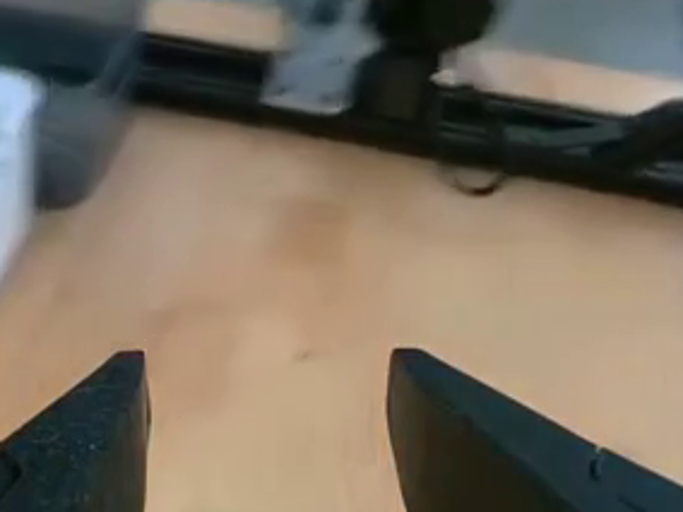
(1) Work out which of the spot at pixel (422,316) and the spot at pixel (501,438) is closer to the camera.
(A) the spot at pixel (501,438)
(B) the spot at pixel (422,316)
Solution: (A) the spot at pixel (501,438)
(2) Of the spot at pixel (239,20) and the spot at pixel (200,176), which is a longer way from the camera?
(A) the spot at pixel (239,20)
(B) the spot at pixel (200,176)
Solution: (A) the spot at pixel (239,20)
(3) At what distance from the camera does the spot at pixel (612,99) appear?
(A) 424 mm
(B) 616 mm
Solution: (B) 616 mm
(4) Estimate how far from the lens the spot at pixel (453,263) is.
(A) 457 mm
(B) 262 mm
Solution: (A) 457 mm
(5) how far away is the spot at pixel (78,263) from the camera in this shot
(A) 399 mm
(B) 1834 mm
(C) 855 mm
(D) 3933 mm
Solution: (A) 399 mm
